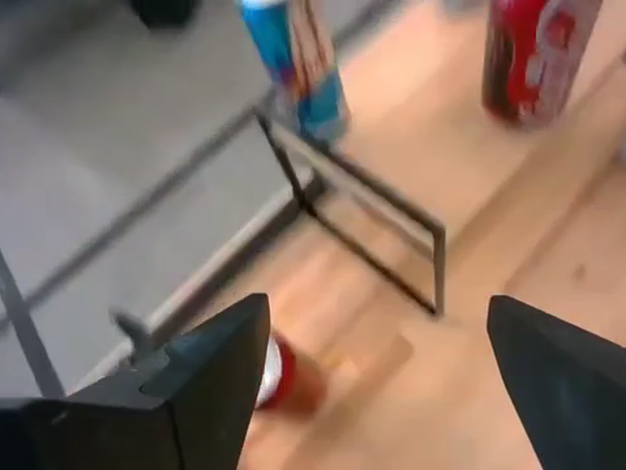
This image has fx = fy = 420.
### Kindly provide the distance between the spot at (427, 129) and the spot at (288, 432). Use meters.
0.30 m

### How far apart are the spot at (470, 176) and the spot at (86, 290) in real space, point to point in meters?
1.67 m

### I need to know: is the spot at (128, 206) over 0.9 m from the camera? (yes/no)
Yes

### If I drew a straight line from the spot at (71, 22) to the spot at (121, 71), how long would it be in meters?
0.68 m

### From this vantage point, how far off is the spot at (121, 71) in meters?
2.22 m

### which one closer to camera, the spot at (470, 176) or the spot at (71, 22)?
The spot at (470, 176)

